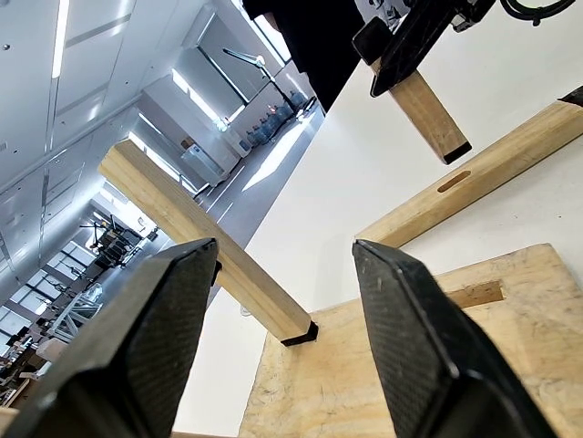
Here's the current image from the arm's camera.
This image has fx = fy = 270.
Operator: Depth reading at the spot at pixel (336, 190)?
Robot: approximately 0.468 m
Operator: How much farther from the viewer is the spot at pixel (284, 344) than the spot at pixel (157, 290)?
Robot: approximately 0.188 m
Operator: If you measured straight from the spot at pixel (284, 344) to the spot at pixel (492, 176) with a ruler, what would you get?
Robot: approximately 0.234 m
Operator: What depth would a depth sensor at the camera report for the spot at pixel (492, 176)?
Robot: approximately 0.237 m
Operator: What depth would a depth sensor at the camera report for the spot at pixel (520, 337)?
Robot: approximately 0.139 m
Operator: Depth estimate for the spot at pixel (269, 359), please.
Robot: approximately 0.256 m
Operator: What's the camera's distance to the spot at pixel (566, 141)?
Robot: approximately 0.222 m
